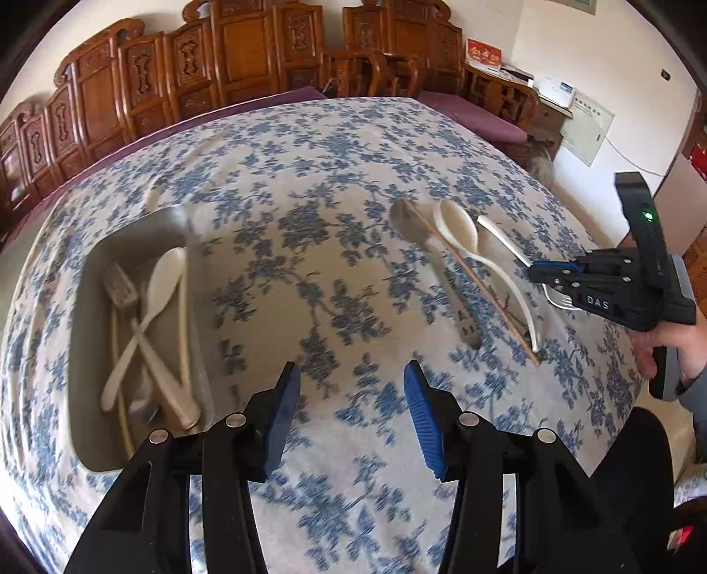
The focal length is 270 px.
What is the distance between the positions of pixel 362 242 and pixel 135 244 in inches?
8.96

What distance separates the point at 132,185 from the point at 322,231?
0.374m

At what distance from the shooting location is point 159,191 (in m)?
0.298

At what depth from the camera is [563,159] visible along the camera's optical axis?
46.28 inches

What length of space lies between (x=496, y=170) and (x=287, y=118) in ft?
1.322

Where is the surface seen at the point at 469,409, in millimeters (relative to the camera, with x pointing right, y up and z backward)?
(83, -78, -171)

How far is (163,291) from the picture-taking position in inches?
7.56

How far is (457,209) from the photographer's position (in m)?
0.258

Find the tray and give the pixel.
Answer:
[89,274]

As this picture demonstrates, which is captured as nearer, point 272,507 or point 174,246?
point 272,507

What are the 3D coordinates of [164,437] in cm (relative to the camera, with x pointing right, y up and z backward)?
(-5.8, -4.2, -6.1)

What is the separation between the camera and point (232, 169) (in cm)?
32.2

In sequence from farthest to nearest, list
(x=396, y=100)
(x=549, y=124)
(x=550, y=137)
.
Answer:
(x=550, y=137), (x=549, y=124), (x=396, y=100)

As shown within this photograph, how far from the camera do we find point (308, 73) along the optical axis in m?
0.882

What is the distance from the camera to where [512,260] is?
0.256 meters

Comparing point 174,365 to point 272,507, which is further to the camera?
point 174,365

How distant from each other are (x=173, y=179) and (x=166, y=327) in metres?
0.269

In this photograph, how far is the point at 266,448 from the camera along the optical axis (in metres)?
0.065
